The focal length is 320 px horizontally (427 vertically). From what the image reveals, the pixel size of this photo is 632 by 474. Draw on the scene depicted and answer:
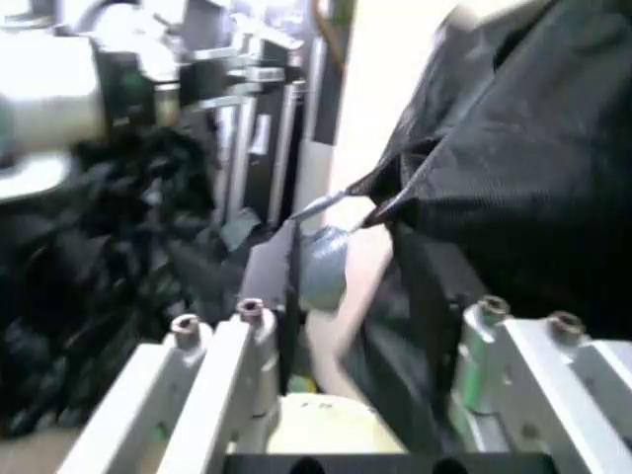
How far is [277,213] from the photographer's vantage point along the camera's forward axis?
1.21 m

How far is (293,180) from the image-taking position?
1.24m

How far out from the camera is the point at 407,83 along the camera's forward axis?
628 mm

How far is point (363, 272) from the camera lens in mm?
680

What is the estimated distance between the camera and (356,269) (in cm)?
69.7

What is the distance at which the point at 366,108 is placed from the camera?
72.9cm
